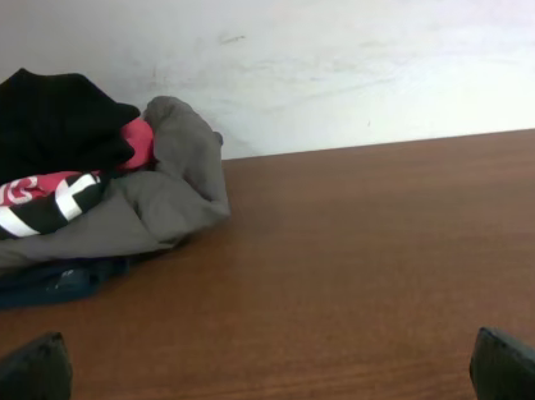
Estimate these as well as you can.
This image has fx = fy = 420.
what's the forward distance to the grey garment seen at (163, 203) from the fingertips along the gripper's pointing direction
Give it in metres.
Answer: 0.275
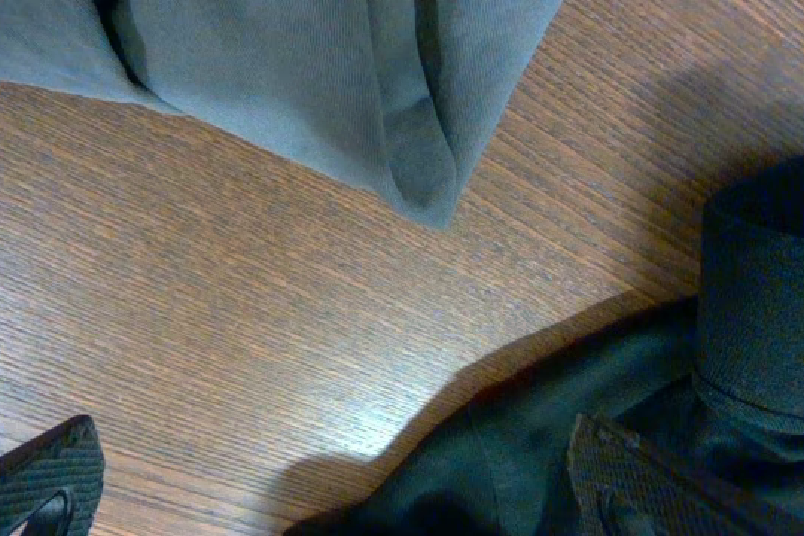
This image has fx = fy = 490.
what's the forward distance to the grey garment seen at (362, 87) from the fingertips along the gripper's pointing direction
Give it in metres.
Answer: 0.036
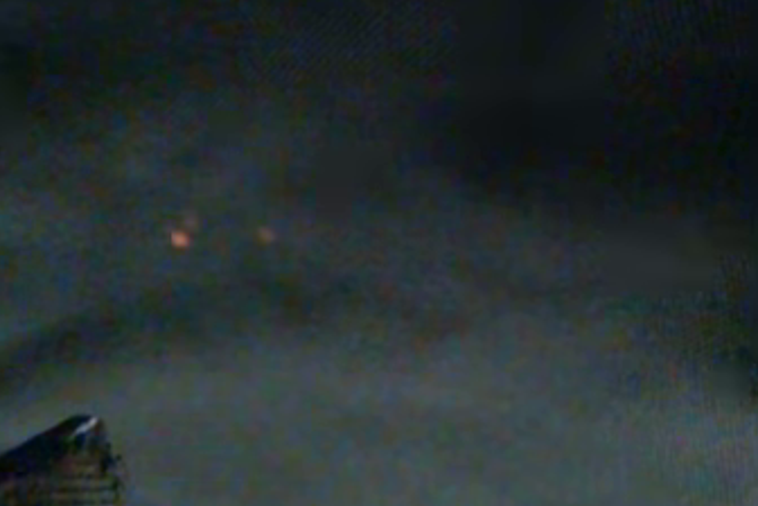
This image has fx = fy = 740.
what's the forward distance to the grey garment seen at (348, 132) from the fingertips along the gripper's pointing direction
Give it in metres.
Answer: 0.042
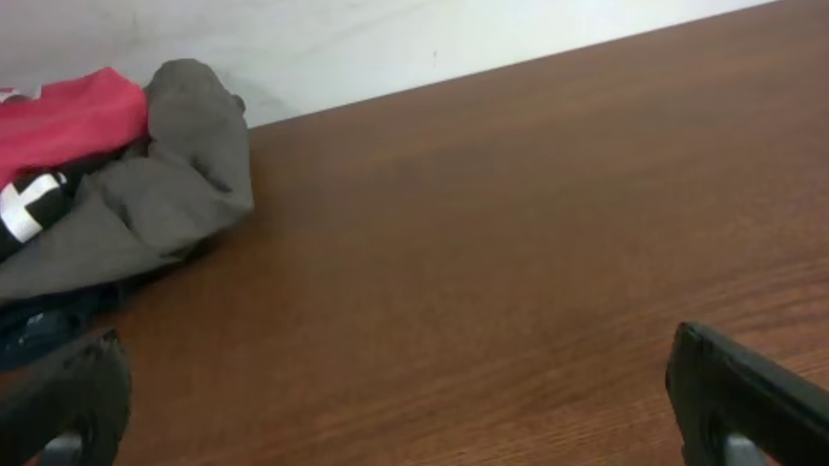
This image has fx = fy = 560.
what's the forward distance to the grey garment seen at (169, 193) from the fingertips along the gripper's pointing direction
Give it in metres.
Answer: 0.262
